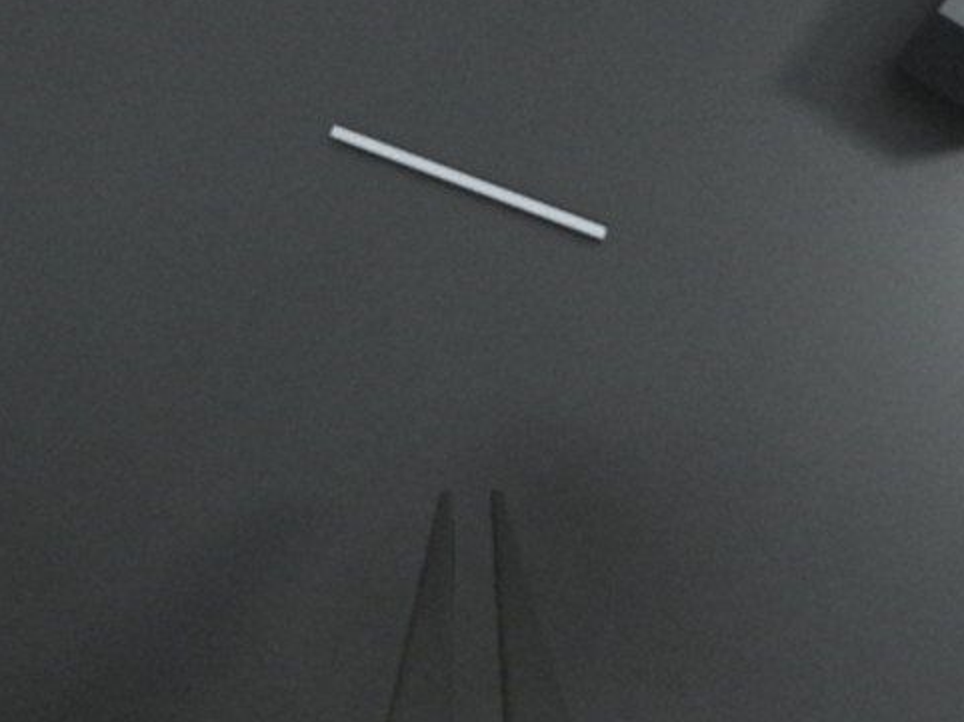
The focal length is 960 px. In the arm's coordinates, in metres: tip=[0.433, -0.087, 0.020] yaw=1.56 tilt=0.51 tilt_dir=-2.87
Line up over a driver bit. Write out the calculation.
Driver bit: pixel (471, 183)
Going straight down, the gripper lands at: (507, 469)
Error right in the image ≈ -0.005 m
Error up in the image ≈ 0.063 m
Image right, in the arm's axes = (cos(yaw), sin(yaw)) = (cos(1.56), sin(1.56)) = (0.011, 1.000)
Image up, in the arm's axes = (-sin(yaw), cos(yaw)) = (-1.000, 0.011)
Move = error right × image right + error up × image up = -0.005 × (0.011, 1.000) + 0.063 × (-1.000, 0.011) = (-0.063, -0.004) m
Goal = tip + move = (0.433, -0.087) + (-0.063, -0.004) = (0.370, -0.091) m
Distance to move = √((-0.063)² + (-0.004)²) = 0.063 m
Lined up before moving (within 0.02 m)? 0.063 ≥ 0.02, so no
